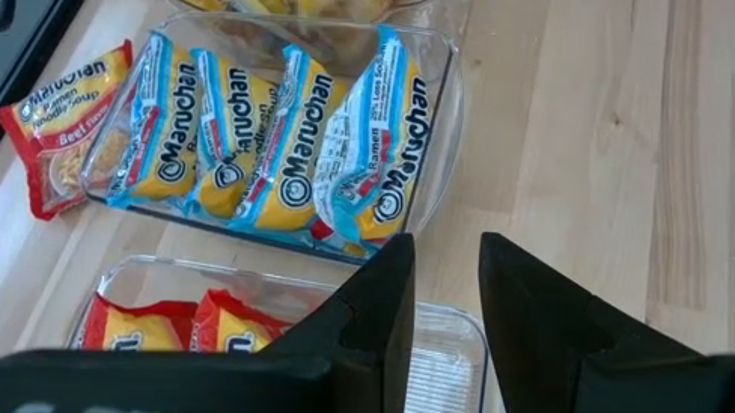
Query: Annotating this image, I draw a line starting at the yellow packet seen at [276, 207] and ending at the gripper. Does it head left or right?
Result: right
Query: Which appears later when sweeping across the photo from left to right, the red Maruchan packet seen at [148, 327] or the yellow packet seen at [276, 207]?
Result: the yellow packet
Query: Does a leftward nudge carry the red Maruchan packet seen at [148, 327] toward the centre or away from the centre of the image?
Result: away from the centre
